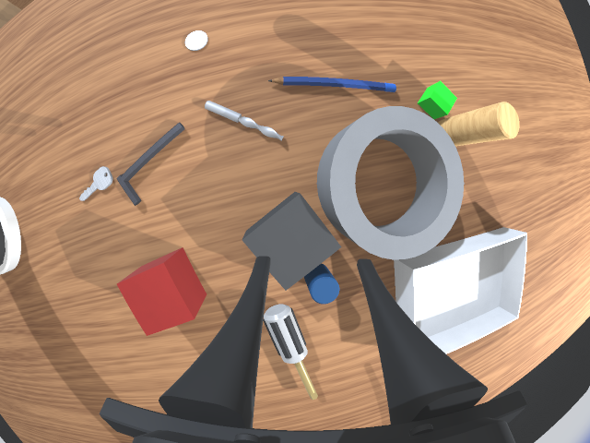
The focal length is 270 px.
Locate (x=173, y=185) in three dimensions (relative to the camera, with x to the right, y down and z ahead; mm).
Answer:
(-100, -30, 210)

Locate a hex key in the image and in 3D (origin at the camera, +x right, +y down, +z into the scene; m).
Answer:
(145, 161), at (-0.123, -0.050, 0.198)

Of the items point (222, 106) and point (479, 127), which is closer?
point (479, 127)

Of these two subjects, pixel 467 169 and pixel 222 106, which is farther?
pixel 467 169

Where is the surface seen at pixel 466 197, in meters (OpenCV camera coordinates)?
(0.174, -0.024, 0.238)

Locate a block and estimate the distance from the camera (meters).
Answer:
[291,240], 0.189 meters

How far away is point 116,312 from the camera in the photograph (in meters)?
0.220

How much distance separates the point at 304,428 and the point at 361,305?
177 mm

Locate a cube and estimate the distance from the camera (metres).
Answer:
(163, 293), 0.175 metres

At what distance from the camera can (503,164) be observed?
0.782 feet

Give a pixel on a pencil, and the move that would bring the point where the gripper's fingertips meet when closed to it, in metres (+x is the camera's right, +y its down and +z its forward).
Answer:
[335, 83], offset (0.025, -0.131, 0.088)

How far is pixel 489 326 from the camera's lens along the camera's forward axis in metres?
0.234

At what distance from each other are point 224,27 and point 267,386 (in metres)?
0.346

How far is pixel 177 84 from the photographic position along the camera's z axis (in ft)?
0.648

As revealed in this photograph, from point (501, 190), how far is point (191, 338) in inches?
14.08

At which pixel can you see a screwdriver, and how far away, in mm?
(289, 341), 213 mm

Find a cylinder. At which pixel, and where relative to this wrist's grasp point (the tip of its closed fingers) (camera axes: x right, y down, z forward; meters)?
[322, 284], offset (0.011, 0.029, 0.079)

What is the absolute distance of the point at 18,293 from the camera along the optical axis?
0.666ft

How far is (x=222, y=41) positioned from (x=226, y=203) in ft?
0.470

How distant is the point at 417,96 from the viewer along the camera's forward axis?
0.718ft

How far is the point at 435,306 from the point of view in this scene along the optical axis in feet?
0.815

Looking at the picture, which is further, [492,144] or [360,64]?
[492,144]

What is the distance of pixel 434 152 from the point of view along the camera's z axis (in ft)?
0.604
